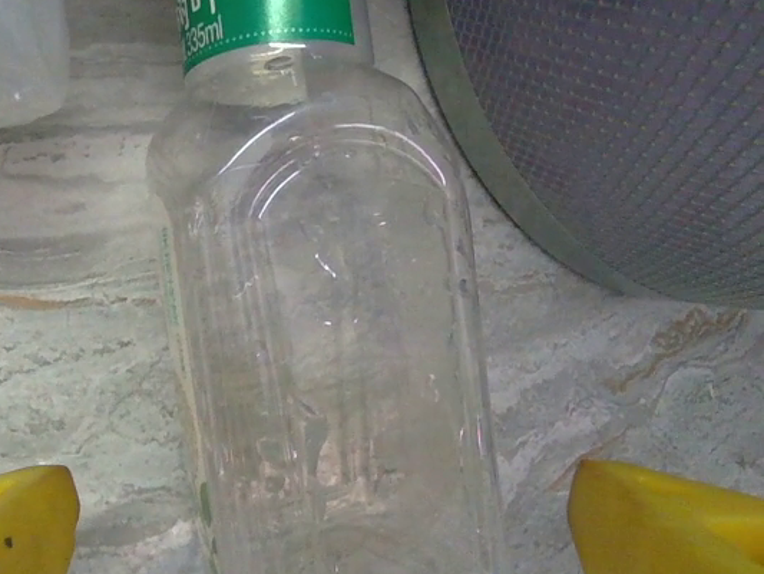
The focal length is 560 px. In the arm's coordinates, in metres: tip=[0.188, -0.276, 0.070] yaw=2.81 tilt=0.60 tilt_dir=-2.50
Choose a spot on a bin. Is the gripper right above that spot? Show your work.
Bin: at (592, 98)
Spot straight below the gripper: (316, 492)
Gap right in the image ≈ 0.065 m
Gap up in the image ≈ 0.076 m
Image right, in the arm's axes = (cos(yaw), sin(yaw)) = (cos(2.81), sin(2.81)) = (-0.946, 0.326)
Image up, in the arm's axes = (-sin(yaw), cos(yaw)) = (-0.326, -0.946)
Move = gap right × image right + gap up × image up = 0.065 × (-0.946, 0.326) + 0.076 × (-0.326, -0.946) = (-0.086, -0.051) m
Target = tip + move = (0.188, -0.276) + (-0.086, -0.051) = (0.102, -0.327) m
Distance to move = √((-0.086)² + (-0.051)²) = 0.100 m
Lined up (within 0.02 m)? 0.100 ≥ 0.02, so no
